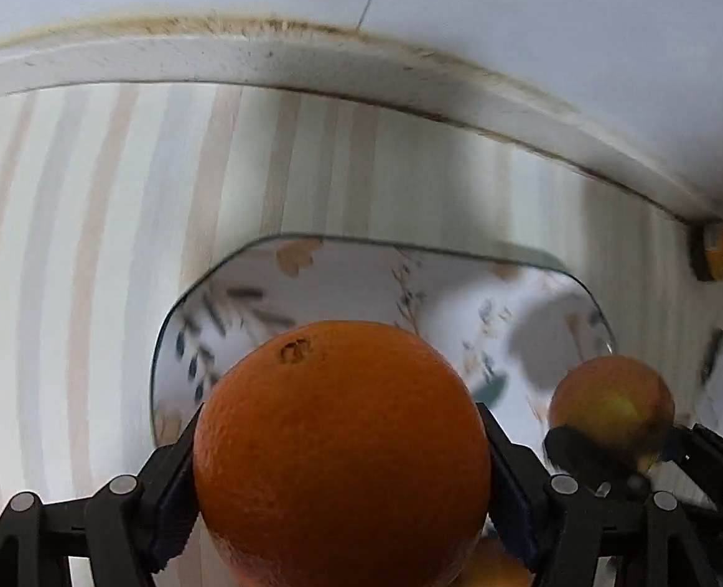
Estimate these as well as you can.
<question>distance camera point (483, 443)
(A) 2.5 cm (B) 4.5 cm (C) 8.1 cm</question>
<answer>(C)</answer>
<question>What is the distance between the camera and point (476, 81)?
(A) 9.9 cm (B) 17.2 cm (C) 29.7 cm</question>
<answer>(B)</answer>
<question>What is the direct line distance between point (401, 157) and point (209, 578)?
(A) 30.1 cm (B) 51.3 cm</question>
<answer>(A)</answer>
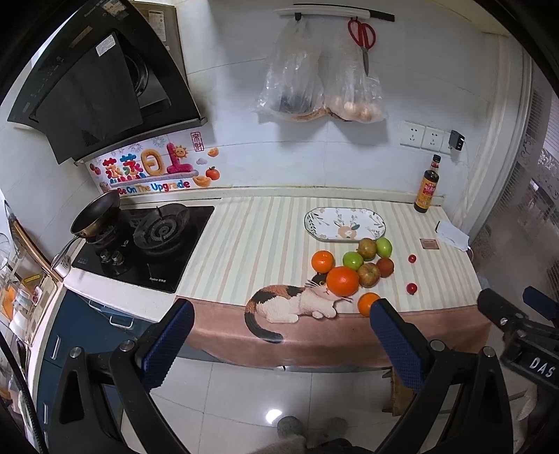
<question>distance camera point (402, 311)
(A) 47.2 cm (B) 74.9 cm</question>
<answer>(A)</answer>
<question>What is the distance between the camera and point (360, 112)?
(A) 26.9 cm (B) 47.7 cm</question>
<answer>(B)</answer>
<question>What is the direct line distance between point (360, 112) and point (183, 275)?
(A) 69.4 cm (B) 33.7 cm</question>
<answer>(A)</answer>
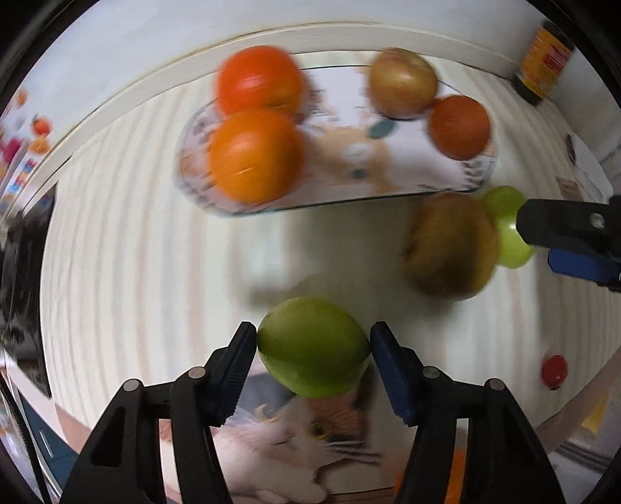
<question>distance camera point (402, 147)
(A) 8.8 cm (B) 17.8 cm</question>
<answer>(B)</answer>
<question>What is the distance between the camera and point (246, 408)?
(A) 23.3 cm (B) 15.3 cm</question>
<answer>(B)</answer>
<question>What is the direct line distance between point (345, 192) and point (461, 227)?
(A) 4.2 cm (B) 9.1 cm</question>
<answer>(B)</answer>
